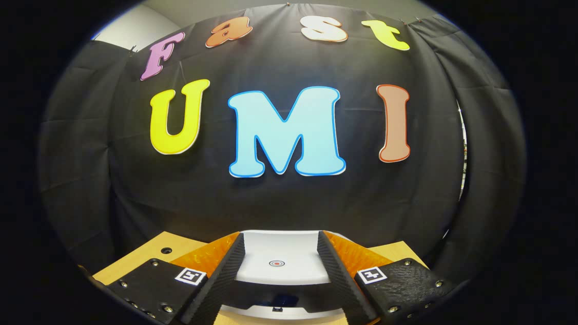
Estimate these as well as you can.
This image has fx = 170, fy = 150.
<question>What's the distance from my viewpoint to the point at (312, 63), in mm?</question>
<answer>Around 440 millimetres</answer>
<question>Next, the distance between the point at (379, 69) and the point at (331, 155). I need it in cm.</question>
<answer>Around 40.3 centimetres</answer>
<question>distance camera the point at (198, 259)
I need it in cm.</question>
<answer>Around 8.2 centimetres</answer>
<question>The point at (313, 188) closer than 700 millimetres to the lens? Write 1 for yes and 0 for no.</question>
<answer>1</answer>
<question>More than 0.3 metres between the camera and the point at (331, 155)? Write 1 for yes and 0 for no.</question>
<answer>1</answer>
